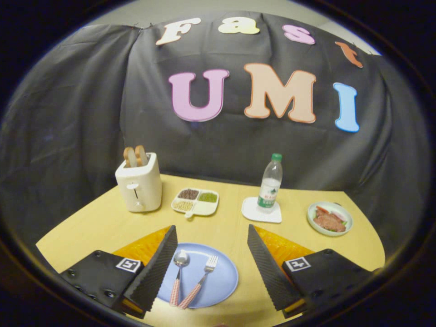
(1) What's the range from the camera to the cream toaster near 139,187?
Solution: Close to 40.9 cm.
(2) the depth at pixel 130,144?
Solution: 82.7 cm.
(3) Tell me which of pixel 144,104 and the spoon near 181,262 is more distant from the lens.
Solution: The farther one is pixel 144,104.
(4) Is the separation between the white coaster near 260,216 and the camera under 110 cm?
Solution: yes
